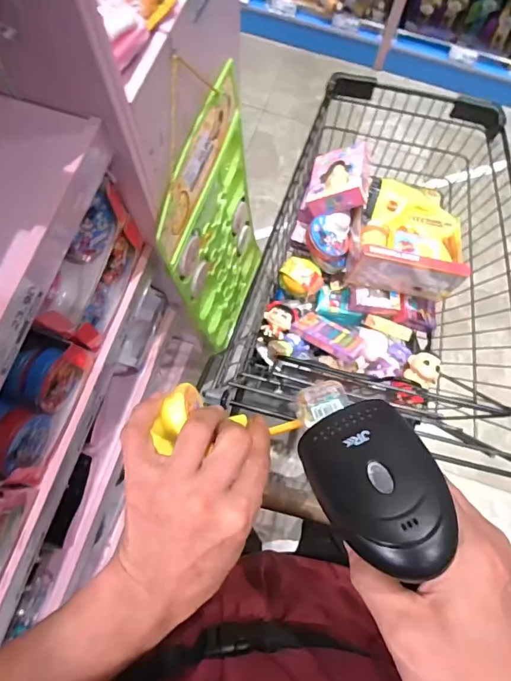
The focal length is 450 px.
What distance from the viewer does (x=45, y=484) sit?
25.18 inches

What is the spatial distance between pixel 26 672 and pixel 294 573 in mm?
256

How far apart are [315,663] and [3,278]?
16.56 inches

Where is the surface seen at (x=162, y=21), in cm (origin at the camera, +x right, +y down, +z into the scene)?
(-10.5, -35.9, 50.2)

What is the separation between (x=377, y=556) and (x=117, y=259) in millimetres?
592

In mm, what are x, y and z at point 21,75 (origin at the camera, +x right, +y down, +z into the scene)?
(-239, -272, 458)

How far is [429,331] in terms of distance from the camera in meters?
0.96

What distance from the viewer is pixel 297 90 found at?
1604 millimetres

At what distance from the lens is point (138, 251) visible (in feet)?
2.39

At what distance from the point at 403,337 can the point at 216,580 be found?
72.4cm

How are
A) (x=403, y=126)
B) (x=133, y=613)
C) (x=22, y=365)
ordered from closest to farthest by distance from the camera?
(x=133, y=613) < (x=22, y=365) < (x=403, y=126)

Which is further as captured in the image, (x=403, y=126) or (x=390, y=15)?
(x=390, y=15)

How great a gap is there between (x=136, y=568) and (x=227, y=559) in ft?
0.19

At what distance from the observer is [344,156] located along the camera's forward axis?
35.45 inches

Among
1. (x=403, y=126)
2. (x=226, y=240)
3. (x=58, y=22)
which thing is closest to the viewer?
(x=58, y=22)

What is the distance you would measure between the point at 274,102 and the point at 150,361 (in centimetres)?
121.3

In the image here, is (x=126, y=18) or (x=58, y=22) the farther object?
(x=126, y=18)

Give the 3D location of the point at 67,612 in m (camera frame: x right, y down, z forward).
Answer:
(-0.113, 0.163, 0.268)

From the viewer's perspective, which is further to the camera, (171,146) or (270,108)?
(270,108)

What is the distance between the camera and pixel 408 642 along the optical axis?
21.5cm

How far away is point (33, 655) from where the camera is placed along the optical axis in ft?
0.84

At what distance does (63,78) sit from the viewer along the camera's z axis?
0.44 metres

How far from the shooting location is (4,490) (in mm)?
555
